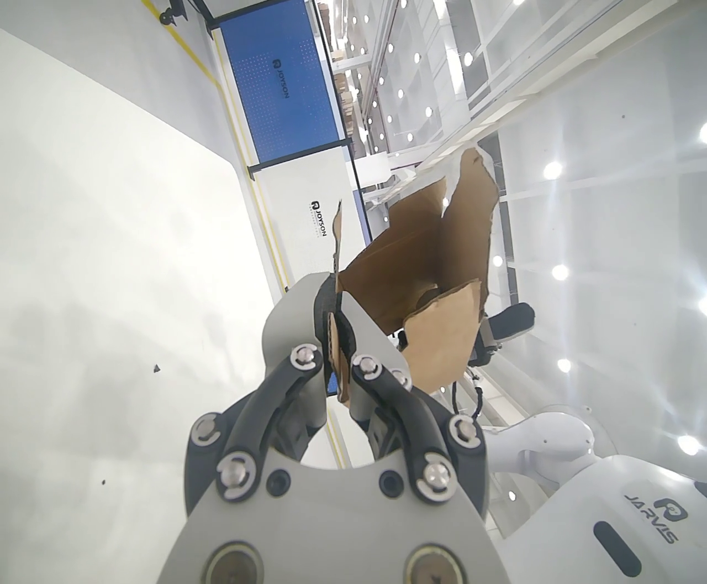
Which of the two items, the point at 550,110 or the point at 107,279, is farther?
the point at 550,110

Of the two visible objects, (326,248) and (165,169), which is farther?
(326,248)

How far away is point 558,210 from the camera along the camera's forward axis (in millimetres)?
3707

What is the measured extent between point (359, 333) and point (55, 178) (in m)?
0.256

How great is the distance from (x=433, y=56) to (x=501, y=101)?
1.855 m

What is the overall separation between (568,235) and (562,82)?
1.997m

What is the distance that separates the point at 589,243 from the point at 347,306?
4.804 m

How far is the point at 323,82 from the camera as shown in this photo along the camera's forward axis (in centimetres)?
268.9

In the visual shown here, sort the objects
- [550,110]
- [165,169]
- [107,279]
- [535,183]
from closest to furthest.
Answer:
[107,279], [165,169], [550,110], [535,183]

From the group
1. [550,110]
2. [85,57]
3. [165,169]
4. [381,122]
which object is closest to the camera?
[165,169]

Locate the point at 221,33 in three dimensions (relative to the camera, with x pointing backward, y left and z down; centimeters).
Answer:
(-258.9, 123.3, -278.2)

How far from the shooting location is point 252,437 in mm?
66

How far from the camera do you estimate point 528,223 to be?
4228 millimetres

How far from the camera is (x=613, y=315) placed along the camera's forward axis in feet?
10.840

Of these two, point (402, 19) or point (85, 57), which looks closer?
point (85, 57)

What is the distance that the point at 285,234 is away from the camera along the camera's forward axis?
306.2 centimetres

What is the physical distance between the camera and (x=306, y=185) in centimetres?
292.6

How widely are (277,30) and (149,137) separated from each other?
11.281ft

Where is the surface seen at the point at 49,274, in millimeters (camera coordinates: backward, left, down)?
(-168, 198, -15)

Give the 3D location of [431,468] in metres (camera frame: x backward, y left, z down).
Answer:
(-0.057, -0.021, 0.038)

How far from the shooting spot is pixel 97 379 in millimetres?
187

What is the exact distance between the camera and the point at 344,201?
295.9 centimetres

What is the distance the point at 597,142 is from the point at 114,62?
4682 mm
